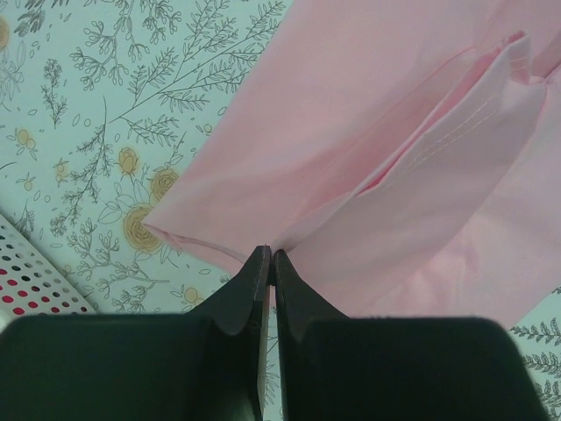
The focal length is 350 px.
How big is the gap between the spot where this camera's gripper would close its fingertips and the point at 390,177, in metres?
0.07

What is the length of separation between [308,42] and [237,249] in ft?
0.50

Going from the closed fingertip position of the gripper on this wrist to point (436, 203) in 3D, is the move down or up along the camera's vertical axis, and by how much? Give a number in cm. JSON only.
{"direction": "up", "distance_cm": 2.3}

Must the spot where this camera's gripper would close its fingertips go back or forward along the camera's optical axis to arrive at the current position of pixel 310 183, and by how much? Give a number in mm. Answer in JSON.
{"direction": "forward", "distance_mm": 90}

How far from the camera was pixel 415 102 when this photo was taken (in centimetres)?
21.6

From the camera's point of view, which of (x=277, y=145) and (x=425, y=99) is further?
(x=277, y=145)

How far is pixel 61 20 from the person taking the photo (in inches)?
10.66

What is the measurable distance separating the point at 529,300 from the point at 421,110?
0.14 m

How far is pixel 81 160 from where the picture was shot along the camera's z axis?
28.3cm

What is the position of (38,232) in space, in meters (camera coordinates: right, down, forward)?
(-0.211, 0.017, 0.305)

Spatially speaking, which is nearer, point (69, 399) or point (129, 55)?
point (69, 399)

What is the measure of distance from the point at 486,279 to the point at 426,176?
82mm

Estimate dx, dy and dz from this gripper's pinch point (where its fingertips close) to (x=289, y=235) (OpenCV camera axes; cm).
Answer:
(0.8, -0.8, 0.1)

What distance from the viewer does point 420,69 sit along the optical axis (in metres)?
0.21

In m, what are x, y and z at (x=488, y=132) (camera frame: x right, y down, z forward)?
(0.113, -0.043, 0.178)

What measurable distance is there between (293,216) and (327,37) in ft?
0.40

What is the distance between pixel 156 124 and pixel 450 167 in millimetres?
206

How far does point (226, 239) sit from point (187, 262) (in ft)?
0.13

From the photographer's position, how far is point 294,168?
0.24m

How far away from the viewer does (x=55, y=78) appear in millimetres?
279

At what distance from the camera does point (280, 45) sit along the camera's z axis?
231 millimetres

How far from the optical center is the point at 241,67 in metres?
0.24

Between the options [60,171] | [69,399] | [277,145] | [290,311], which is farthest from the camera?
[60,171]

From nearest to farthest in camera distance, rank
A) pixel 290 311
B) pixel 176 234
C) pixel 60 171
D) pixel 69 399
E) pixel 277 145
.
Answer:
1. pixel 69 399
2. pixel 290 311
3. pixel 277 145
4. pixel 176 234
5. pixel 60 171

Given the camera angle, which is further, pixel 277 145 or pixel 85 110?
pixel 85 110

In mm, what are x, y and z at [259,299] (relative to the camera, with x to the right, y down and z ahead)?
(-4, 22, 89)

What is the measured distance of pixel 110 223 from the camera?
28.4cm
